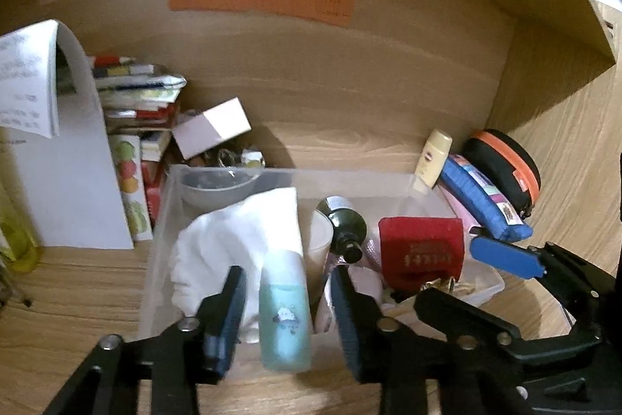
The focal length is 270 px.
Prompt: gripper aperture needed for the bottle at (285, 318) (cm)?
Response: ~2.4cm

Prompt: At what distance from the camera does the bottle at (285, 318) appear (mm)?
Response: ~112mm

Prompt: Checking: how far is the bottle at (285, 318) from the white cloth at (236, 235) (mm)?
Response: ~64mm

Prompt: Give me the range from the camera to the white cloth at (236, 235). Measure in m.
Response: ~0.158m

